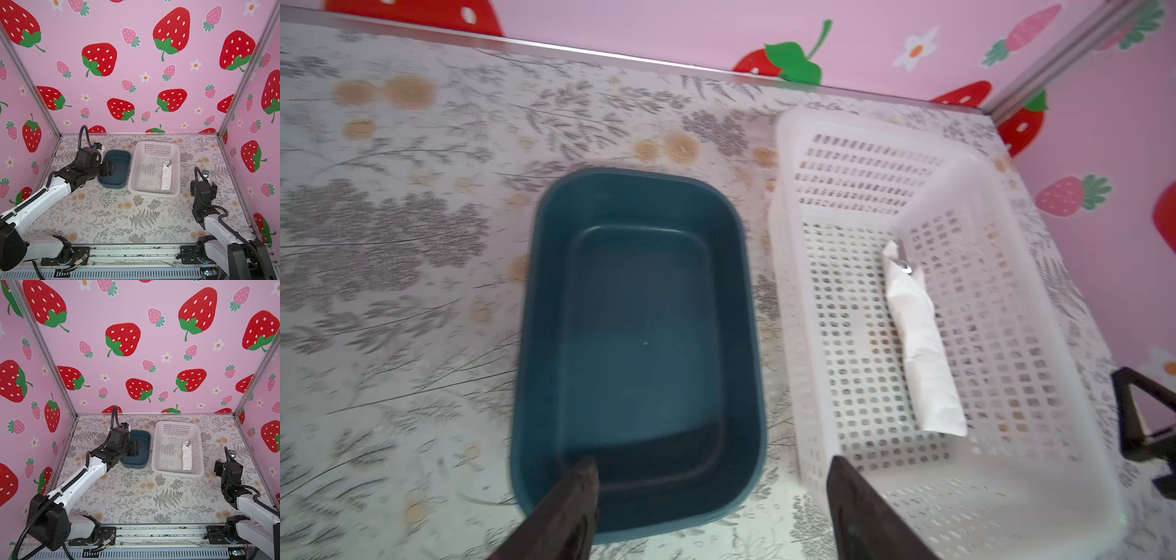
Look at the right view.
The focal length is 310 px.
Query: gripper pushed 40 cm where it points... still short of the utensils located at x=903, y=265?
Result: No.
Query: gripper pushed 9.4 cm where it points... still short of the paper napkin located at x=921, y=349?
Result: Yes.
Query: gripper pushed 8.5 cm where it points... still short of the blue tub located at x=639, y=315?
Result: Yes.
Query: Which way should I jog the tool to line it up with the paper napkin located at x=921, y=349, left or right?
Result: right
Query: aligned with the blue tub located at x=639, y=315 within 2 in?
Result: No.
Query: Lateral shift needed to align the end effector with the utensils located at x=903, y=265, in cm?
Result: Around 22.9 cm to the right.
